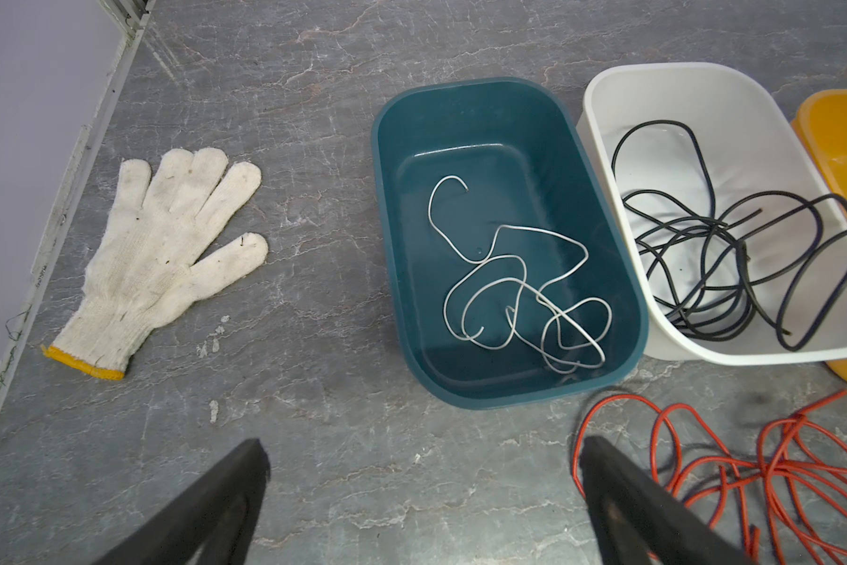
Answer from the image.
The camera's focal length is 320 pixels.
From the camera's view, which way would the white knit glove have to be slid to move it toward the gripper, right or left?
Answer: right
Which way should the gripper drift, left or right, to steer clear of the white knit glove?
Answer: right
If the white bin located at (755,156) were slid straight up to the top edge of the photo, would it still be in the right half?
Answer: yes
